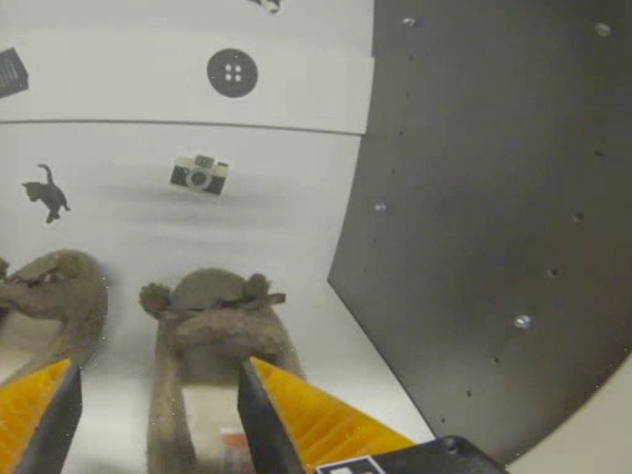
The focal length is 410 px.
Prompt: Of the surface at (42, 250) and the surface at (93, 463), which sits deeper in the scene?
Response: The surface at (42, 250)

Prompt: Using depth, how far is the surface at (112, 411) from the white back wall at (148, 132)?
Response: Approximately 9.2 inches

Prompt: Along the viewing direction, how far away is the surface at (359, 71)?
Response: Approximately 12.5 inches

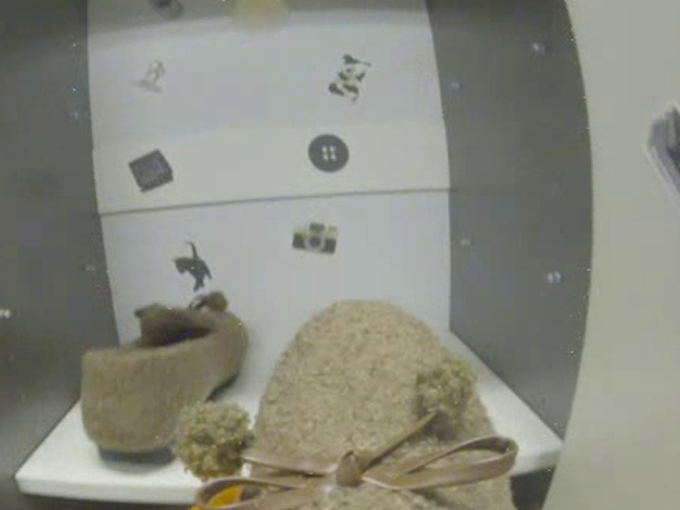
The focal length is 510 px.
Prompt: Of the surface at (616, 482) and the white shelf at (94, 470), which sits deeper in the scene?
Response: The white shelf at (94, 470)

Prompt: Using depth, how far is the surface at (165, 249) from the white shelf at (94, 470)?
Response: Approximately 10.9 inches

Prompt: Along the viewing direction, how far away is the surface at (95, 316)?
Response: Approximately 17.3 inches

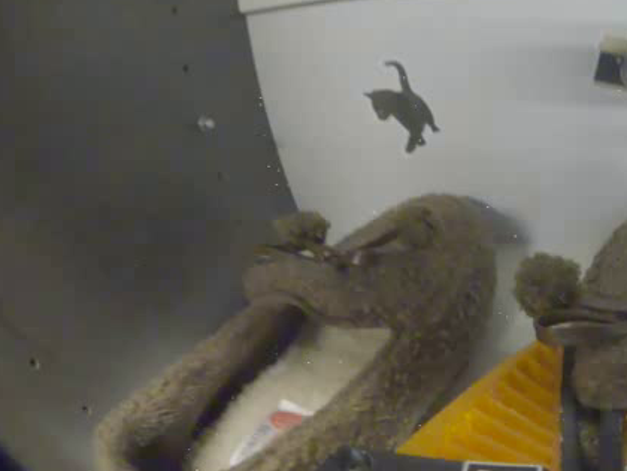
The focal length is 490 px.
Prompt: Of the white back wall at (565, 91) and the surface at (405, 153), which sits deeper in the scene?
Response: The surface at (405, 153)

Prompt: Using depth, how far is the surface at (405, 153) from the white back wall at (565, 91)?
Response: Approximately 3.9 inches

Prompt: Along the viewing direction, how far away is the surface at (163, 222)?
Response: Approximately 9.3 inches

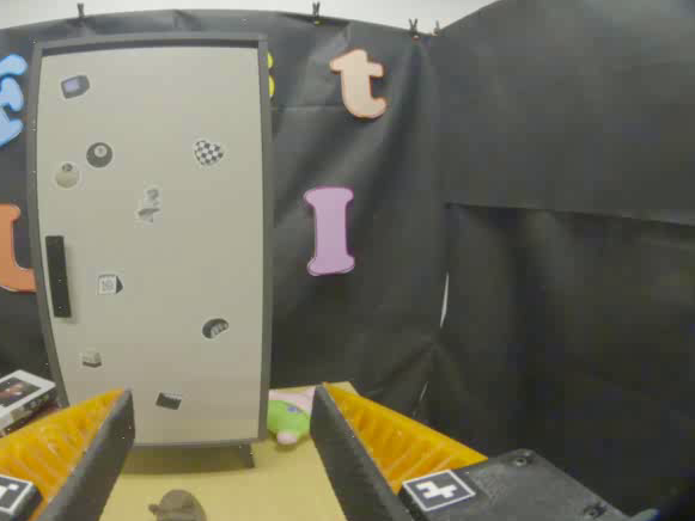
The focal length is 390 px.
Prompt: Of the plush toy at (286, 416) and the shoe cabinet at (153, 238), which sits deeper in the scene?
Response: The plush toy

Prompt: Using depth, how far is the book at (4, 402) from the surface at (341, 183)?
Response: Approximately 47.6 inches

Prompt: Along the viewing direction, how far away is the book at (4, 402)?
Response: Approximately 23.1 inches

